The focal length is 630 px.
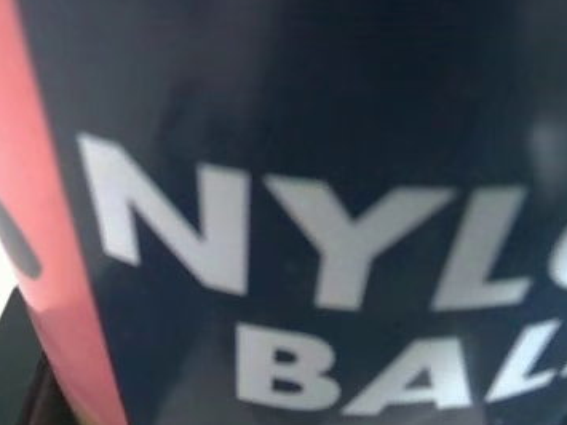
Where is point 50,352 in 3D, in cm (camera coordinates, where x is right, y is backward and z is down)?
(-2.2, -5.6, 1.3)

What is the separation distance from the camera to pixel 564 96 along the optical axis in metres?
0.039

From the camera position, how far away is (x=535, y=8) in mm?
36

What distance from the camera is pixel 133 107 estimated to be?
0.133 feet

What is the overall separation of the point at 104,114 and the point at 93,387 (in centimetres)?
2.5

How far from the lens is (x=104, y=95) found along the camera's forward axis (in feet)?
0.133

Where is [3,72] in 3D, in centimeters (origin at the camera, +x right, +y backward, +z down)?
(-1.9, -4.3, -1.0)

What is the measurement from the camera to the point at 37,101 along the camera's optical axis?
0.140ft

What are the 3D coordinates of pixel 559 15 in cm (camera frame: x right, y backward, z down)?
(1.5, -3.7, -1.1)

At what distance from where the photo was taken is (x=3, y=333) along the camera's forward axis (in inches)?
2.51

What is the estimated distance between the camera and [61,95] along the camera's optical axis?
4.2 centimetres

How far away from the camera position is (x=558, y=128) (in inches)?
1.58

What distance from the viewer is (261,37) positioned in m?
0.037
